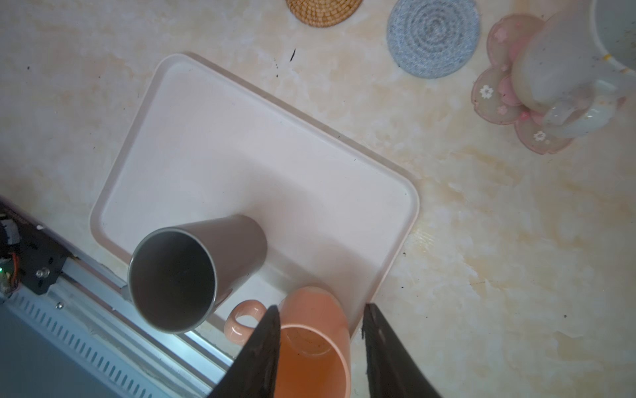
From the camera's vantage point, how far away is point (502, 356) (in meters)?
0.255

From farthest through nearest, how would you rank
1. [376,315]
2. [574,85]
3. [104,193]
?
[104,193]
[574,85]
[376,315]

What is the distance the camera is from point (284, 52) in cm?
29.1

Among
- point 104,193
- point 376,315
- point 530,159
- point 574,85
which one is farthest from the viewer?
point 104,193

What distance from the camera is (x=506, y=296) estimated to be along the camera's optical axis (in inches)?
10.06

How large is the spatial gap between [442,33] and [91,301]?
1.887ft

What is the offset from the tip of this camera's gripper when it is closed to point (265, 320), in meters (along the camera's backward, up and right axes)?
(0.013, 0.006, -0.019)

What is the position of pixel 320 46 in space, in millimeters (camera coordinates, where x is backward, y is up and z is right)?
(-285, 171, -1)

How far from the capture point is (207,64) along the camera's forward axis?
0.994 ft

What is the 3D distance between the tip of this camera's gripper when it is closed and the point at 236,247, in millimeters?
144

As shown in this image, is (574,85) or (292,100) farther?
(292,100)

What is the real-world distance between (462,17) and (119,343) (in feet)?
1.964

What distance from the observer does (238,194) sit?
29.4 cm

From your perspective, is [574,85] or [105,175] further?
[105,175]

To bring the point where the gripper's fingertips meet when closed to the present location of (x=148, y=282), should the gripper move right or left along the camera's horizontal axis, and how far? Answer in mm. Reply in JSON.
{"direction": "left", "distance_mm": 151}

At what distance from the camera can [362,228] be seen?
0.273 m

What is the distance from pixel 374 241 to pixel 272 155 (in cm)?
16.3

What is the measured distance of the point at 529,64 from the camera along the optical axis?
0.717ft

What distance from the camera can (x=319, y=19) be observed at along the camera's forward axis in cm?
28.1

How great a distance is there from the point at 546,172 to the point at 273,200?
0.322 metres

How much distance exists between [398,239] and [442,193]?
74mm

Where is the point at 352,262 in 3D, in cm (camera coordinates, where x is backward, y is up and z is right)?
(-27.4, -8.3, 3.9)

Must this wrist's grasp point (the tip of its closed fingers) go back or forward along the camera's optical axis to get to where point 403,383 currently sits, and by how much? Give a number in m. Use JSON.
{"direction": "back", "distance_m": 0.037}

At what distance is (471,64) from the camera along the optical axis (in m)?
0.264

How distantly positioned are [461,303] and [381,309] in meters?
0.092

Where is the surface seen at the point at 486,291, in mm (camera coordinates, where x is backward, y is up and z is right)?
(-258, -110, 192)

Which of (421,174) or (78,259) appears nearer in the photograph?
(421,174)
